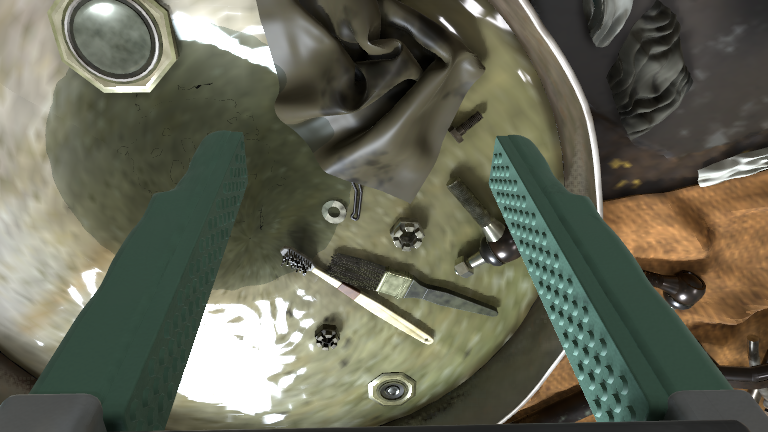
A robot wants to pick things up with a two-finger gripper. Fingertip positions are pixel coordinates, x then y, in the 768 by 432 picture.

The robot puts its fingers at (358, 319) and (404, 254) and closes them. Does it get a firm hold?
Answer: Yes

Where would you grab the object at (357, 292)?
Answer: [[367, 320], [407, 260]]

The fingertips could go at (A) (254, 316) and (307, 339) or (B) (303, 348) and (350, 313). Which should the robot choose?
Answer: B

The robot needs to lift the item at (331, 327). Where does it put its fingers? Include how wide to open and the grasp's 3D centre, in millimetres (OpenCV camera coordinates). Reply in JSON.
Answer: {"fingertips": [[304, 331], [350, 333]], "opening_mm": 46, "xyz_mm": [-56, 115, 548]}

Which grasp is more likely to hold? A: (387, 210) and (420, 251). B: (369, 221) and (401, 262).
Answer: A

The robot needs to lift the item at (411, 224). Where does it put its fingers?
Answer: [[378, 234], [433, 226]]

